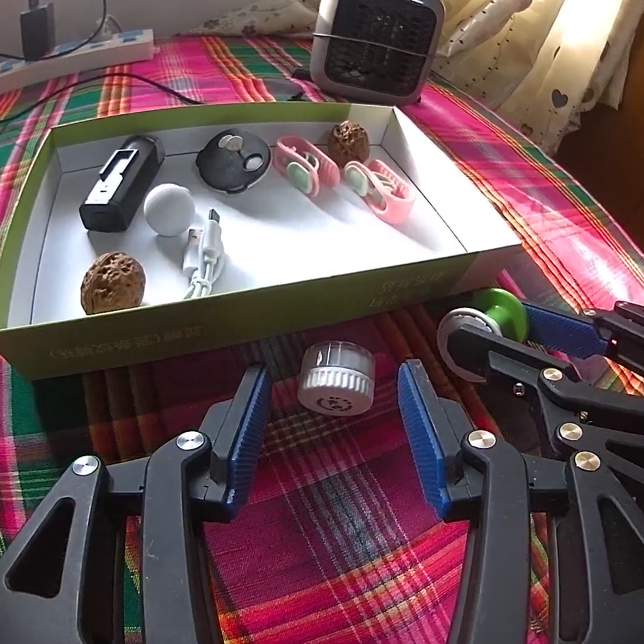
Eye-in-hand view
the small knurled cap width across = 0.026 meters
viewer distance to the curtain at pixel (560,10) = 0.508 meters
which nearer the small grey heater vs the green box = The green box
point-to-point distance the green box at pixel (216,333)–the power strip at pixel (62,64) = 0.401 meters
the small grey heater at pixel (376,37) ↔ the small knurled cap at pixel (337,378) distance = 0.306 meters
